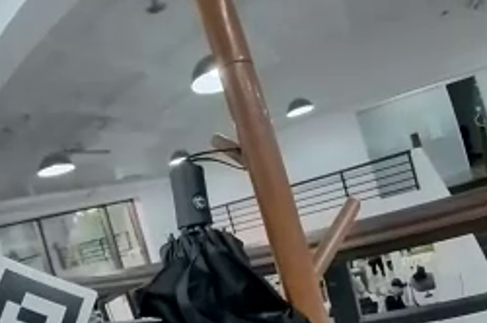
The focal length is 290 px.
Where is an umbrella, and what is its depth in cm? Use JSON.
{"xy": [201, 271], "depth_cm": 23.1}
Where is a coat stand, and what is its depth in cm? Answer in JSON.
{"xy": [232, 61], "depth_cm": 24.7}
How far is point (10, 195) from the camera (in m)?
3.940
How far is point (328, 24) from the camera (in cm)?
438.0
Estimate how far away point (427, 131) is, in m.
5.323
